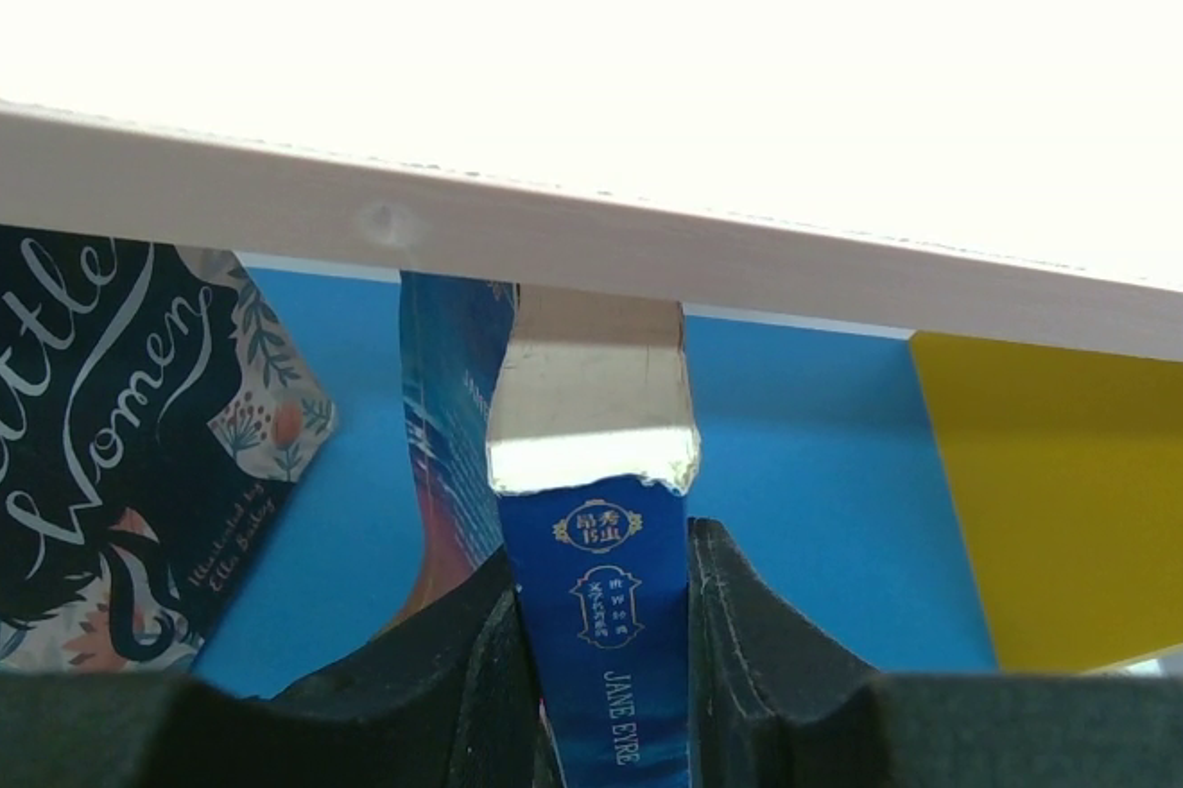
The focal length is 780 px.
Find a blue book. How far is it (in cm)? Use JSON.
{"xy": [590, 428], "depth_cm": 9.9}
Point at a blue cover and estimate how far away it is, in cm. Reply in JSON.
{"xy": [595, 538], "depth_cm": 10.2}
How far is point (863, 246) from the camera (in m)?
0.071
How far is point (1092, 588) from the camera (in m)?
0.319
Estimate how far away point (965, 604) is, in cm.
37.7
